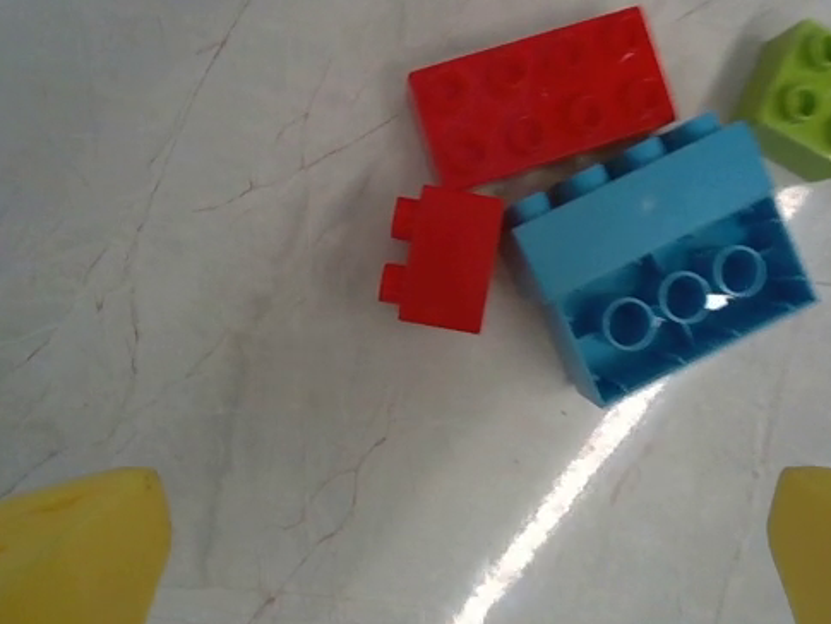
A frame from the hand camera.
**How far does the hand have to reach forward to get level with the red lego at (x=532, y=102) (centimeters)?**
Roughly 10.0cm

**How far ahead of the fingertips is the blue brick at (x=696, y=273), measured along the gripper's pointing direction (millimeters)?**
Roughly 86mm

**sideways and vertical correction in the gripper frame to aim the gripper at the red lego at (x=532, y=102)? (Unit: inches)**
Right by 0.7in / up by 1.2in

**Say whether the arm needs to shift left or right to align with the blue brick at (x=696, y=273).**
Right

